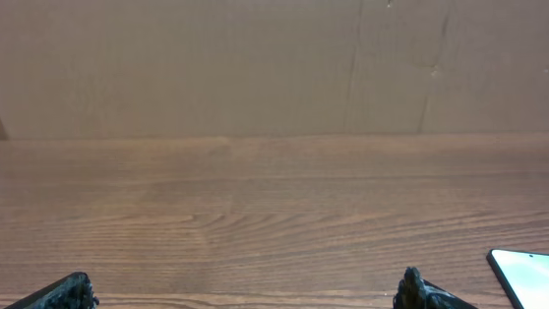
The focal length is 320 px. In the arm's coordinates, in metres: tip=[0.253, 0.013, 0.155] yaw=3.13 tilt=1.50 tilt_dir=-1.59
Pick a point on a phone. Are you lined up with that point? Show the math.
Phone: pixel (529, 272)
Going straight down, the gripper lands: below the image
Gap right in the image ≈ 0.264 m
Gap up in the image ≈ 0.149 m
Image right, in the arm's axes = (cos(yaw), sin(yaw)) = (cos(3.13), sin(3.13)) = (-1.000, 0.012)
Image up, in the arm's axes = (-sin(yaw), cos(yaw)) = (-0.012, -1.000)
Move = gap right * image right + gap up * image up = 0.264 * (-1.000, 0.012) + 0.149 * (-0.012, -1.000) = (-0.266, -0.146) m
New position = tip + move = (0.253, 0.013) + (-0.266, -0.146) = (-0.013, -0.133) m
Distance to move = sqrt((-0.266)^2 + (-0.146)^2) = 0.303 m
Lined up (within 0.02 m)? 0.303 >= 0.02, so no
